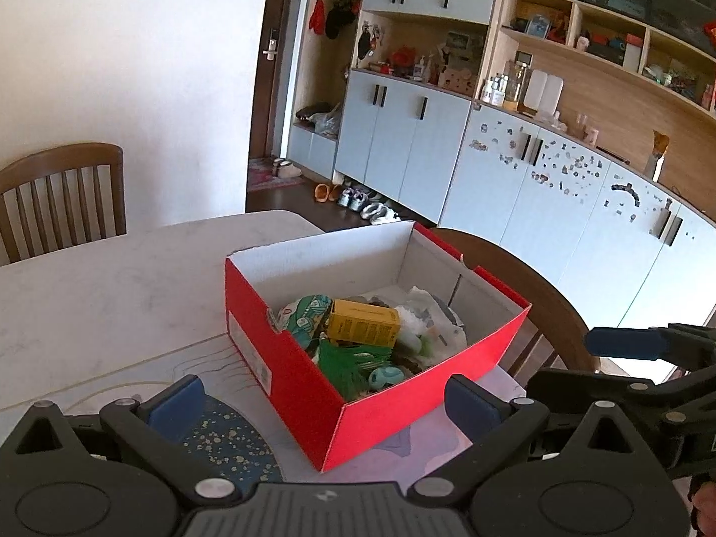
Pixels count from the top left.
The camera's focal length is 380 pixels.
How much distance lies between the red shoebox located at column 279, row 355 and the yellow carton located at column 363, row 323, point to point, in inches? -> Approx. 3.8 in
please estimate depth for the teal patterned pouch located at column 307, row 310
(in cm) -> Approx. 41.2 cm
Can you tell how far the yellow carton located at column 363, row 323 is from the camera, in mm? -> Approx. 370 mm
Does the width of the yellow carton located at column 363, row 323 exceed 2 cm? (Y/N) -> Y
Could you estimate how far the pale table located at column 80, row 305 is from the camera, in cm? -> Approx. 42.0 cm
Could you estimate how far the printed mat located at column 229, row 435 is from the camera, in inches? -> Approx. 12.8 in
